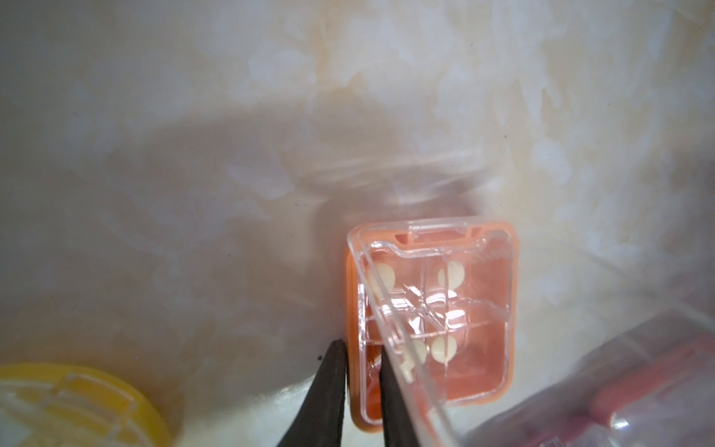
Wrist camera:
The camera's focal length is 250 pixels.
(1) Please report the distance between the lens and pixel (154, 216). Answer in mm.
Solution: About 80 millimeters
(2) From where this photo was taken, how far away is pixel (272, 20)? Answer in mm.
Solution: About 83 millimeters
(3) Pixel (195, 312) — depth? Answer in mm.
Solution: About 86 millimeters
